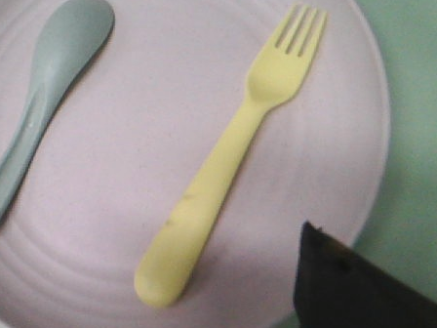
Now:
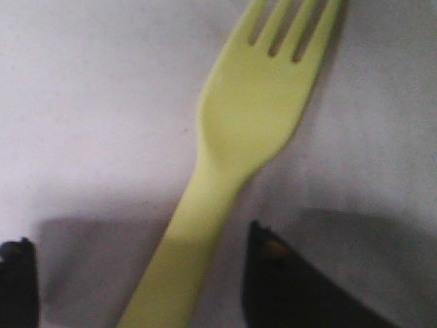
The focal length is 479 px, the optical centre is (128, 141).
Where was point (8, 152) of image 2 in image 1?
[139, 94]
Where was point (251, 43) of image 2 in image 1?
[276, 47]
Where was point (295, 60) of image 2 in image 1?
[299, 55]
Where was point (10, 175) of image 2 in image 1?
[139, 105]
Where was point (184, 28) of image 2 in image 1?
[241, 40]
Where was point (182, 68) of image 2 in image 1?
[239, 58]
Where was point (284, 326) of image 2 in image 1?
on the gripper
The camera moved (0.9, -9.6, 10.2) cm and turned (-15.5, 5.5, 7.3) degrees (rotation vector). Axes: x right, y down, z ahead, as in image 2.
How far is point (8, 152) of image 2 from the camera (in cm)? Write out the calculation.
Same point in image 1: (139, 94)
Lens distortion: small
Without the rotation = (139, 94) rotated by (15.5, -5.5, -7.3) degrees = (77, -42)
Disparity in y = -42 - 152 = -194 px
Pixels from centre = -42 - 141 = -183 px
Depth = (focal length * move down - pixels from centre * move ahead) / disparity = (479 * (-9.6) - (-183) * 10.2) / (-194) = (-4598.4 - (-1866.6)) / (-194) = -2731.8 / (-194) = 14.1 cm
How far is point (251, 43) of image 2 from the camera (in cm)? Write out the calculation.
Same point in image 1: (276, 47)
Lens distortion: small
Without the rotation = (276, 47) rotated by (15.5, -5.5, -7.3) degrees = (216, -112)
Disparity in y = -112 - 43 = -155 px
Pixels from centre = -112 - 141 = -253 px
Depth = (focal length * move down - pixels from centre * move ahead) / disparity = (479 * (-9.6) - (-253) * 10.2) / (-155) = (-4598.4 - (-2580.6)) / (-155) = -2017.8 / (-155) = 13.0 cm
